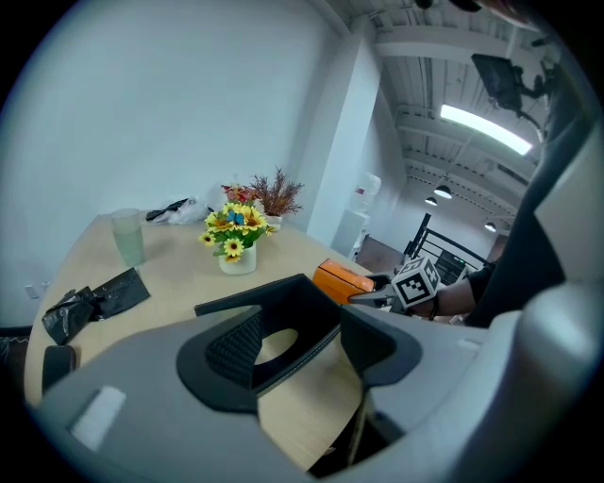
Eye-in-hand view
Prompt: In this photo, does the box @ (x=278, y=300) lie less than 10 cm from the point the shot was taken from? Answer yes or no.
Response: no

Prompt: How far off is the spot at pixel (x=202, y=231) from whoever took this picture? In cm, please.
Response: 50.3 cm

Prompt: closer to camera: the spot at pixel (x=331, y=241) or the spot at pixel (x=273, y=324)?
Response: the spot at pixel (x=273, y=324)

Prompt: How far is the spot at pixel (x=340, y=134) from me, looking through this camera? In cm, please.
Response: 92.4 cm

